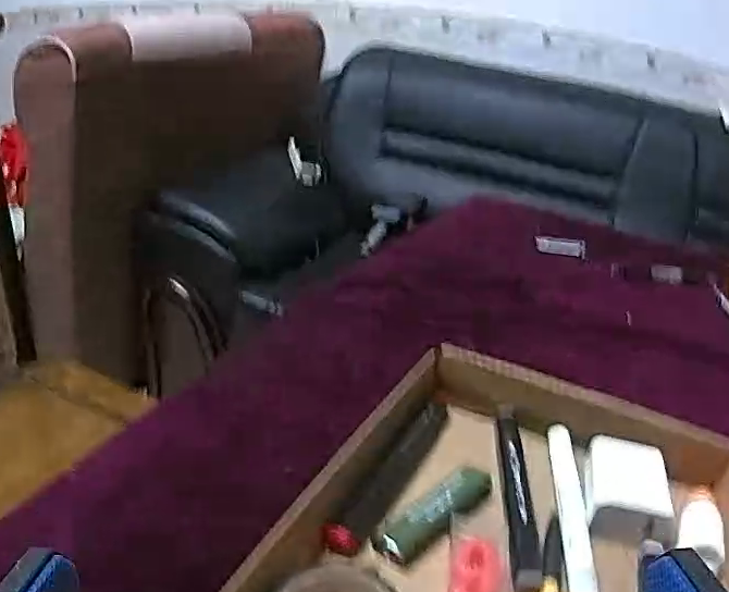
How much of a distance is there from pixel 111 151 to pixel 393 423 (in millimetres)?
1151

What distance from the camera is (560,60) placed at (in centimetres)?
171.2

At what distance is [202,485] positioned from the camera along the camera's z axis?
32.0cm

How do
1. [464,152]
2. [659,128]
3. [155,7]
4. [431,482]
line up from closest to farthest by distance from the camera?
1. [431,482]
2. [659,128]
3. [464,152]
4. [155,7]

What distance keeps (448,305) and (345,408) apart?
171 mm

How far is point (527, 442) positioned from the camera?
38.1 centimetres

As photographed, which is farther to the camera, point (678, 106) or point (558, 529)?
point (678, 106)

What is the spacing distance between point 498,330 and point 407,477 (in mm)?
204

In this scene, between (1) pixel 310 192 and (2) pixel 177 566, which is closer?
(2) pixel 177 566

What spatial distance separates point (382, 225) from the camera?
5.100ft

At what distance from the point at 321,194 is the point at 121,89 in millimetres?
569

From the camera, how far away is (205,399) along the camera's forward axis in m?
0.386

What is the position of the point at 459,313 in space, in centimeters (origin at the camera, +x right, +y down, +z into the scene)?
(7.5, 1.4, 52.7)

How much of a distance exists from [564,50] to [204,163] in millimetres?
1005

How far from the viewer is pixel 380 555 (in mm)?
293

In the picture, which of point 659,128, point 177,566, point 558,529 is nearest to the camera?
point 177,566

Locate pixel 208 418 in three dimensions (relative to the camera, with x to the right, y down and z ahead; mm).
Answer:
(-89, 69, 369)

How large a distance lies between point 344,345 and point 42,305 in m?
1.175

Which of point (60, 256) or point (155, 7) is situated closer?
point (60, 256)

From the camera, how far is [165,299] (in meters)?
1.466

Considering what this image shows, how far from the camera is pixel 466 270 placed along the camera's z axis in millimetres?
596

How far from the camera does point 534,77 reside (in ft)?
5.331

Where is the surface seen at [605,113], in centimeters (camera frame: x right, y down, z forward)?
(58.4, -45.4, 151.8)
